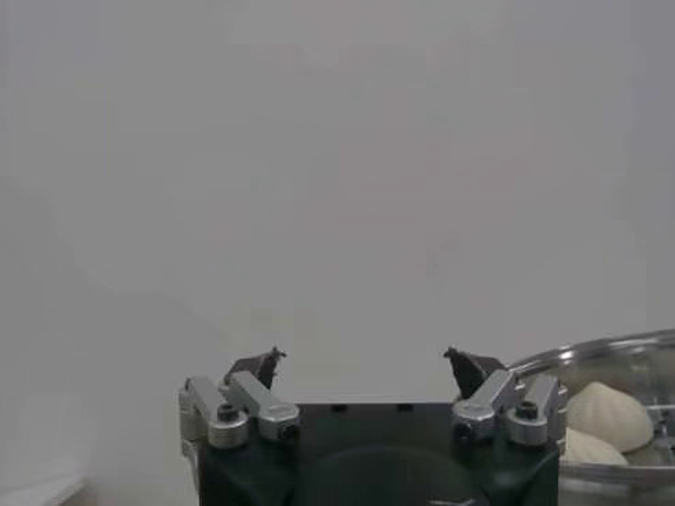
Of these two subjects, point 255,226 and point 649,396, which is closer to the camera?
point 649,396

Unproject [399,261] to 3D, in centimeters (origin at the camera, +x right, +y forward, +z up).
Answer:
(9.3, 68.1, -1.4)

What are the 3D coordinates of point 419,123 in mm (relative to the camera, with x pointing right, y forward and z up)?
(124, 678, 194)

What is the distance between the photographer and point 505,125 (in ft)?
2.195

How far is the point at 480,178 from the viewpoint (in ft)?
2.195

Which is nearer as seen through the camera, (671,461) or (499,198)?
(671,461)

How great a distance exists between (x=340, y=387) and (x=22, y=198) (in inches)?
22.37

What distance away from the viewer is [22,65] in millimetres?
685

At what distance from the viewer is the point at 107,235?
0.697 metres

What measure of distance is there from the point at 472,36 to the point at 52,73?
638mm

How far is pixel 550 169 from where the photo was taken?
2.168 feet

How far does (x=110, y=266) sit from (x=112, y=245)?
32mm

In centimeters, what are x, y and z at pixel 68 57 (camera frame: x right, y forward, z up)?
(-41.0, 68.6, 29.8)

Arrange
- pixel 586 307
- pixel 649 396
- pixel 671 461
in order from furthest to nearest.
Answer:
pixel 586 307
pixel 649 396
pixel 671 461

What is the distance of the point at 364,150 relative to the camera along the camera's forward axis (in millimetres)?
683

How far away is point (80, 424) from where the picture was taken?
0.707 meters

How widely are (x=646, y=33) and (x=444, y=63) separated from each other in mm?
297

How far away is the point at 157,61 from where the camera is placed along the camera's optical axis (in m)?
0.687

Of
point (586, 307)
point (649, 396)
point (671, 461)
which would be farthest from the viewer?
point (586, 307)

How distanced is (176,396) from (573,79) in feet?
2.525

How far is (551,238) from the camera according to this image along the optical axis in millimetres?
658

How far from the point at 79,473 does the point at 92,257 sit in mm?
343

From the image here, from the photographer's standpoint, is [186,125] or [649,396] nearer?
[649,396]
